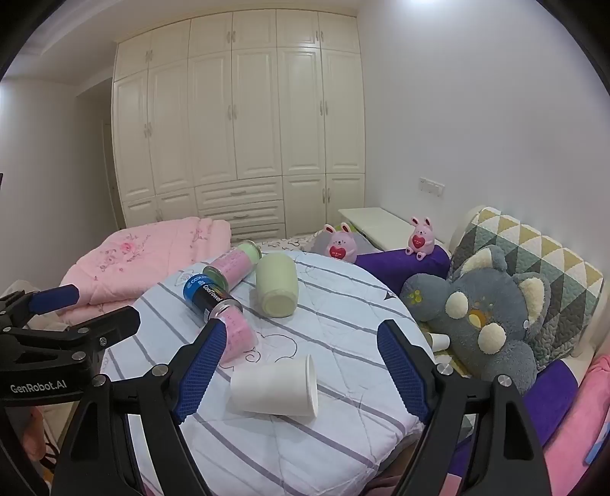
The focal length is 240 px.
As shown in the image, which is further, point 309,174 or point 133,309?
point 309,174

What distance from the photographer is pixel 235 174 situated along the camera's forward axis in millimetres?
1893

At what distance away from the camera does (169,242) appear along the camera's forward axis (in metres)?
1.166

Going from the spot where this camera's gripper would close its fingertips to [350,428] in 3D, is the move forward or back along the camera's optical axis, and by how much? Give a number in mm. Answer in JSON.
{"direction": "forward", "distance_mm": 78}

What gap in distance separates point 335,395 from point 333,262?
1.131 ft

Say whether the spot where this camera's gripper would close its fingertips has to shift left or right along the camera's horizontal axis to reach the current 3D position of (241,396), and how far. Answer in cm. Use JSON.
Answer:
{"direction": "left", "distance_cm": 6.3}

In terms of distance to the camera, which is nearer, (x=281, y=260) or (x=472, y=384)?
(x=472, y=384)

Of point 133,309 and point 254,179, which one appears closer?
point 133,309

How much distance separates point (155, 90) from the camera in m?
1.353

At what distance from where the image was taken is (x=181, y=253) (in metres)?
1.071

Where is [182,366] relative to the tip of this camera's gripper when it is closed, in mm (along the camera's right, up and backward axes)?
(-46, -3, 54)

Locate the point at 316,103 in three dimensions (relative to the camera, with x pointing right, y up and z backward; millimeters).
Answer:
(141, 1392, -1730)

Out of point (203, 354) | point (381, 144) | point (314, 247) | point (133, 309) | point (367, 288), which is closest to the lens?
point (203, 354)

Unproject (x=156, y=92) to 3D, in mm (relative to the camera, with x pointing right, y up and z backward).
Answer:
(-1263, 1488, -1361)

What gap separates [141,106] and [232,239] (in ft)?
5.234

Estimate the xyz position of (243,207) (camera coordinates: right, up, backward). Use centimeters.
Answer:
(-51.0, 48.7, -203.8)

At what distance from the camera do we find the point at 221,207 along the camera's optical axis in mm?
1992

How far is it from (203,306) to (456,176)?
1308mm

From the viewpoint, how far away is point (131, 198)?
5.712 feet

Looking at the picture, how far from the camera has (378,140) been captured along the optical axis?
67.72 inches

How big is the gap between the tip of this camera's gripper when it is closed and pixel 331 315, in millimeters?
270

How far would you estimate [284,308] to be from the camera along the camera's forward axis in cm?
38.1

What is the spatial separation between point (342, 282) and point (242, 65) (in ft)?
6.726

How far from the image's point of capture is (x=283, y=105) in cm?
169.1

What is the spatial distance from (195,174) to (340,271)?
5.961 feet

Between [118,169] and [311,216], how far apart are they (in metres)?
1.956

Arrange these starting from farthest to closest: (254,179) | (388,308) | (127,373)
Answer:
(254,179) → (388,308) → (127,373)
